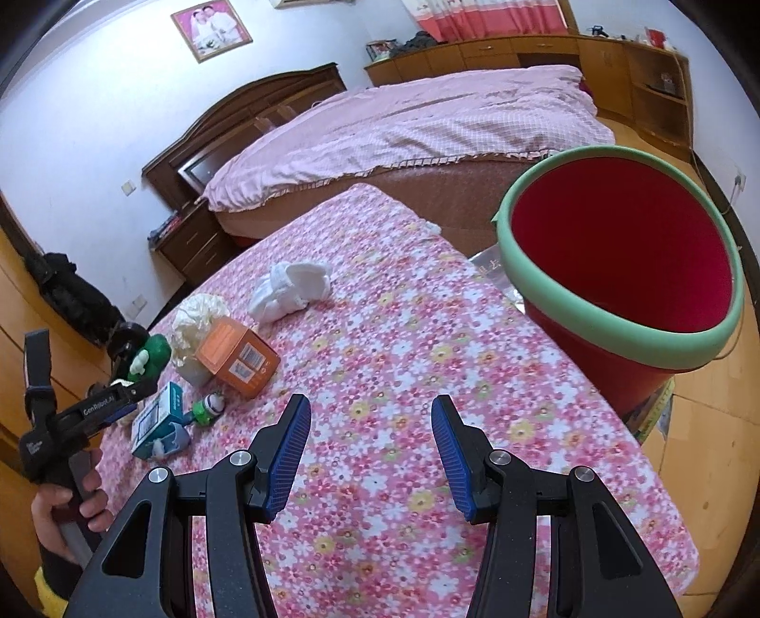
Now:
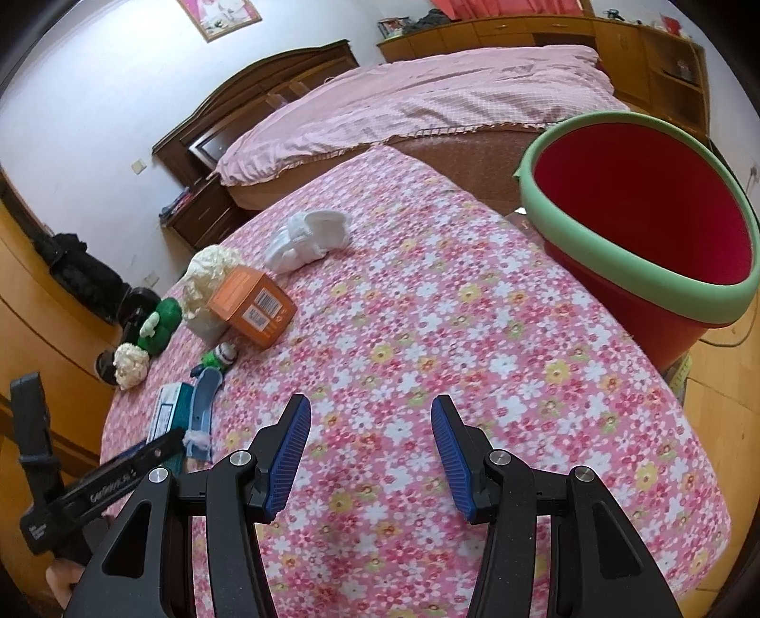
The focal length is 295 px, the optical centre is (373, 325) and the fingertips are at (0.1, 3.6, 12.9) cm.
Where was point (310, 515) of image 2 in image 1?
[297, 554]
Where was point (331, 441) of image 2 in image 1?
[314, 490]
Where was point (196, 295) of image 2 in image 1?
[184, 345]
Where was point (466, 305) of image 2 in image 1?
[438, 365]
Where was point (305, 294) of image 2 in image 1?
[288, 345]
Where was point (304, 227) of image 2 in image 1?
[286, 279]
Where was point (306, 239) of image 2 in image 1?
[288, 291]
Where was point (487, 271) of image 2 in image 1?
[459, 330]
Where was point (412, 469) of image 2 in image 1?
[386, 517]
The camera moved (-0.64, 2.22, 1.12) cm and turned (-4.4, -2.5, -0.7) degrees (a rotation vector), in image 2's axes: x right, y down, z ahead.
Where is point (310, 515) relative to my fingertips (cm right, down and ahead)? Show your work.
Same point in image 1: (297, 554)
Lens distortion: too large to triangulate
Depth ≈ 12.8 cm
Right of the camera ≈ -3.3 cm
Down from the camera ≈ 9.9 cm
From the fingertips = (right, down, depth) − fingertips = (-3.3, 9.9, 12.8) − (0.1, 3.6, 12.9) = (-3.4, 6.3, -0.1) cm
Between the fingers? no
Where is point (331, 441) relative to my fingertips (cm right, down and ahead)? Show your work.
Same point in image 1: (314, 490)
Lens distortion: too large to triangulate
Depth ≈ 14.8 cm
Right of the camera ≈ -2.3 cm
Down from the camera ≈ 6.2 cm
From the fingertips = (right, down, depth) − fingertips = (-2.3, 6.2, 14.8) − (0.1, 3.6, 12.9) = (-2.4, 2.6, 1.9) cm
Between the fingers? no
